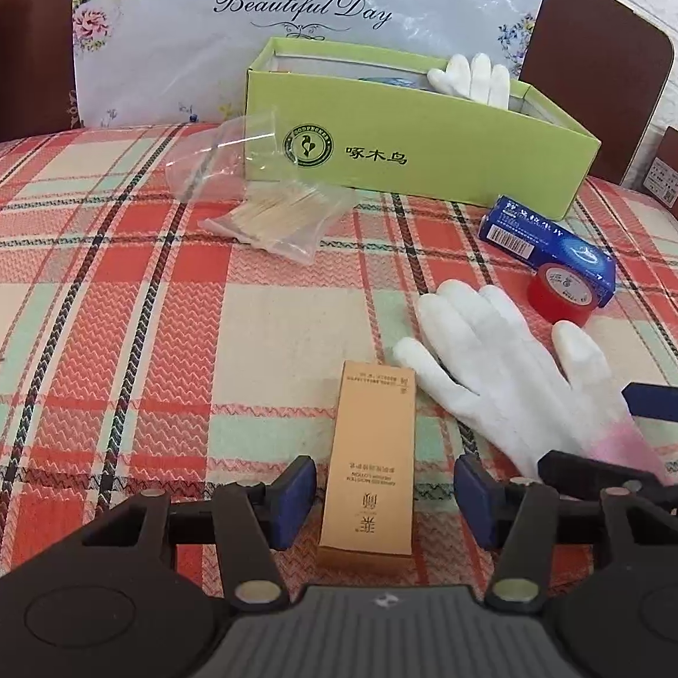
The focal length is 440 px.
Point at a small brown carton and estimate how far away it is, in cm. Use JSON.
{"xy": [370, 484], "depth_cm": 14.6}
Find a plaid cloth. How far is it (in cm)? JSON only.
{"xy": [105, 351], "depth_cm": 18.2}
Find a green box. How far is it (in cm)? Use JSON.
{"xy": [357, 133], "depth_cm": 28.3}
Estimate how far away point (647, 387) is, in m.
0.204
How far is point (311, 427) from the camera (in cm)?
18.2
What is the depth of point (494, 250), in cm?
30.5
